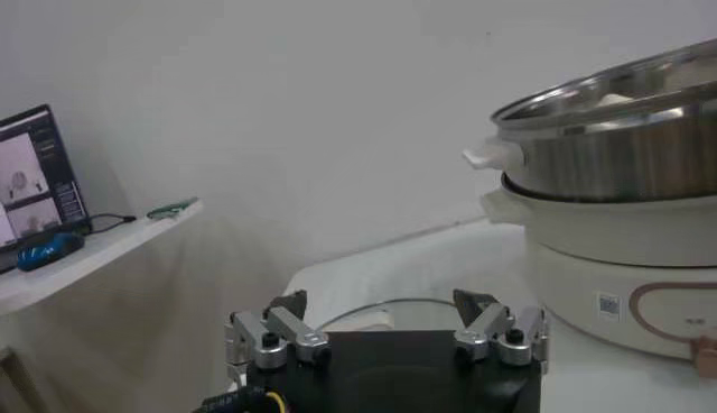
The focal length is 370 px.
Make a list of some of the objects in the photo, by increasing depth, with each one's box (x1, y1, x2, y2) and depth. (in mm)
- stainless steel steamer pot: [464, 39, 717, 203]; 242 mm
- white electric cooker: [464, 40, 717, 377]; 269 mm
- blue computer mouse: [17, 232, 85, 272]; 481 mm
- laptop: [0, 104, 89, 272]; 721 mm

